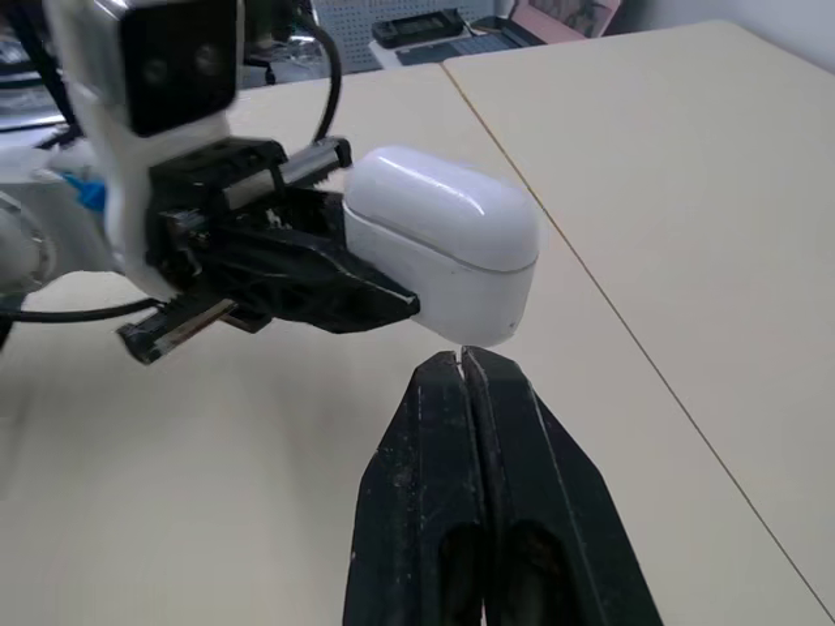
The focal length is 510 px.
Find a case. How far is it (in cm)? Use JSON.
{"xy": [437, 243], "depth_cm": 11.1}
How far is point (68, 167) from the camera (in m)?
0.208
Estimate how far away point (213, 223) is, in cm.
15.7
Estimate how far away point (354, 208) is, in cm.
12.2
